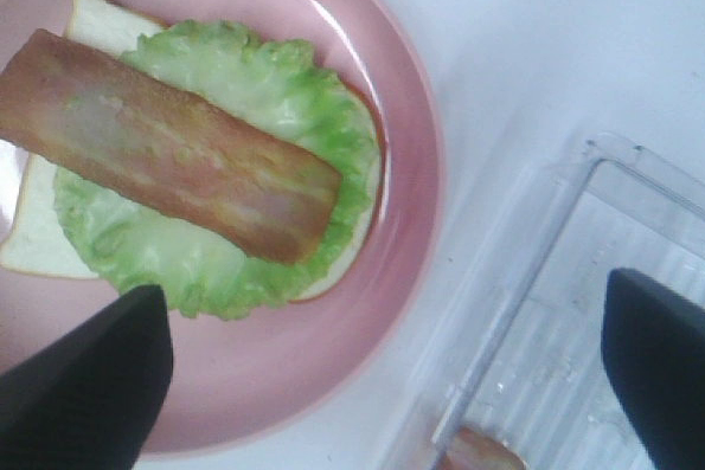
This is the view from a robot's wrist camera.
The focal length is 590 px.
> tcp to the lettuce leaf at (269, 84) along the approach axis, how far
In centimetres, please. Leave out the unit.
11.9
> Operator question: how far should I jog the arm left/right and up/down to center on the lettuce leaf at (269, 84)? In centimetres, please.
3.9 to the left and 2.0 up
